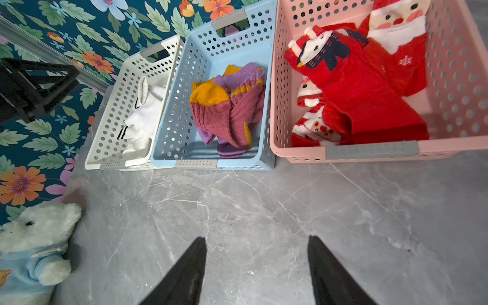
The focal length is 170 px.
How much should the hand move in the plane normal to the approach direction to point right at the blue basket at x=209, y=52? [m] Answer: It's 0.108 m to the left and 0.097 m up in the gripper's frame.
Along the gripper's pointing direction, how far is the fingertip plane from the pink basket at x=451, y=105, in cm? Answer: That'd be 13.9 cm.
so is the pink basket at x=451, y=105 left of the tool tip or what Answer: no
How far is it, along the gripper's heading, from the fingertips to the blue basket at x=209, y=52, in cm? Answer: 41.0 cm in the pointing direction.
